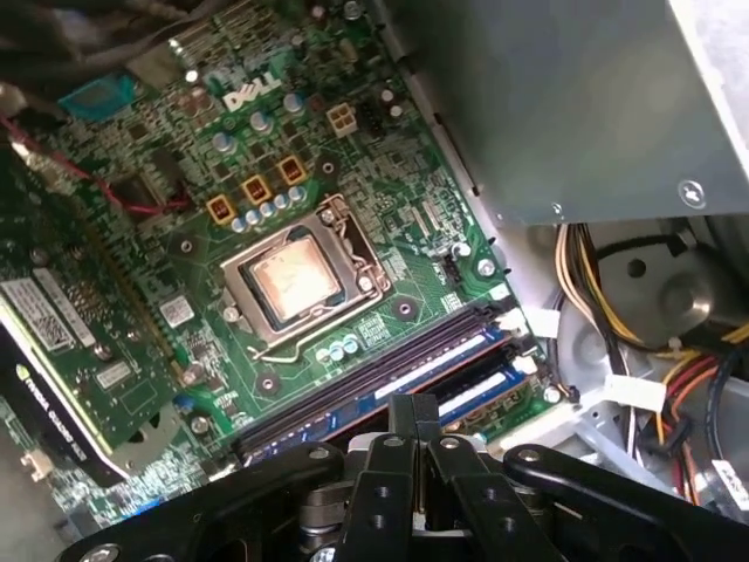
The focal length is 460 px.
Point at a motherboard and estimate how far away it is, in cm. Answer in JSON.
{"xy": [246, 251], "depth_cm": 21.2}
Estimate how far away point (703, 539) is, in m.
0.078
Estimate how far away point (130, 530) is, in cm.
8.1
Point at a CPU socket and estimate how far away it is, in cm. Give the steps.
Location: (297, 283)
Edges: (239, 322), (369, 242)
Size in the image = √((369 - 239)² + (322 - 242)²) = 153 px
Physical size ≈ 7.2 cm
Distance from the camera = focal length × physical size / size in the image = 460 × 7.2 / 153 = 21.6 cm
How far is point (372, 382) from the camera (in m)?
0.219
